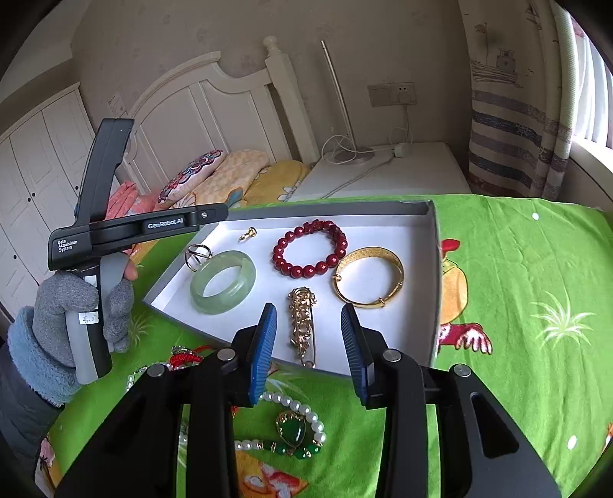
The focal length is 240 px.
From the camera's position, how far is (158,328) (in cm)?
22.9

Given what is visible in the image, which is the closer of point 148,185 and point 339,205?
point 339,205

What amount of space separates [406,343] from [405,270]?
2.64 inches

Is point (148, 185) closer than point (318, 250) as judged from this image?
No

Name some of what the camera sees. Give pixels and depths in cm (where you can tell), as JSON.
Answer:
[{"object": "red cord bracelet", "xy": [184, 358]}, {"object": "jade bangle", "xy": [223, 281]}, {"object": "gold brooch", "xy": [302, 326], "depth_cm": 17.4}, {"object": "red bead bracelet", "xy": [310, 249]}, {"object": "green pendant", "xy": [295, 428], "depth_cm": 11.9}, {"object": "gold bangle", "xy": [369, 277]}]

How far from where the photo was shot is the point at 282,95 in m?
0.760

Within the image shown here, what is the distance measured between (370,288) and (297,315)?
63 millimetres

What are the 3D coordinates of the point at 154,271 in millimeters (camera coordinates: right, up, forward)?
(-258, -29, 333)

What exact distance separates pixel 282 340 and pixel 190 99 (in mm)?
1217

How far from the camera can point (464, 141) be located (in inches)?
26.93

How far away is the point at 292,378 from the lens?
0.150 m

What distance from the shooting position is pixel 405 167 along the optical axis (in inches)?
24.96

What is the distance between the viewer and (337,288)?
19.0 cm

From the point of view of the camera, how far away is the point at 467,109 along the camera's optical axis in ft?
1.952

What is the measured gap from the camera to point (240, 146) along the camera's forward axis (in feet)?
3.295

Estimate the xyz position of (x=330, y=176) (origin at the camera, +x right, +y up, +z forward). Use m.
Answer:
(0.070, 0.245, 0.723)

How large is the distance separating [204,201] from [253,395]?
0.815 m

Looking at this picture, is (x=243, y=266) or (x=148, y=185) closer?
(x=243, y=266)
